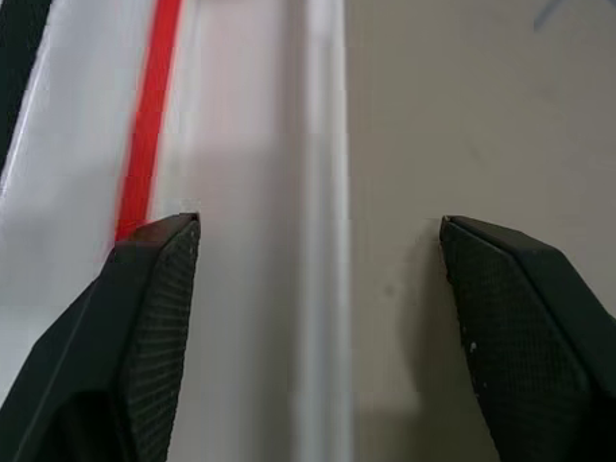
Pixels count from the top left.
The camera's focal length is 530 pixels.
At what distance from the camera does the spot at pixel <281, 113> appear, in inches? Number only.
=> 4.6
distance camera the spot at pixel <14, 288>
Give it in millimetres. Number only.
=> 101
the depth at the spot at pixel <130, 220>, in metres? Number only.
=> 0.108
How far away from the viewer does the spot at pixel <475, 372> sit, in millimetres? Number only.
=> 89
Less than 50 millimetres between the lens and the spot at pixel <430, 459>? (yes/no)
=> no
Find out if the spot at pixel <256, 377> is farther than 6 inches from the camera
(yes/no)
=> no
